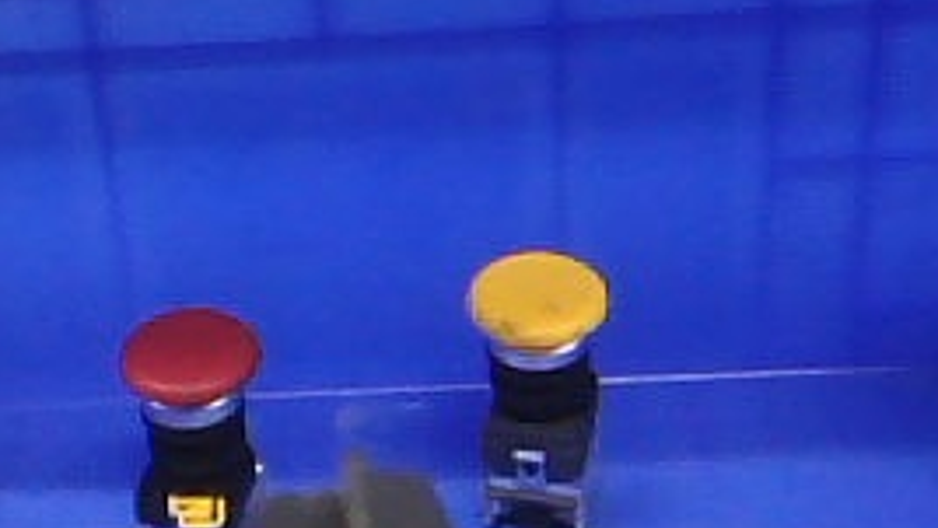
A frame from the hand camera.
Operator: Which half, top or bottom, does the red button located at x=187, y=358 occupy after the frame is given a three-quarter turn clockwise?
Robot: bottom
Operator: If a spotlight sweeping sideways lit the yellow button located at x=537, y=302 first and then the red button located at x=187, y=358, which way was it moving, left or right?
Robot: left
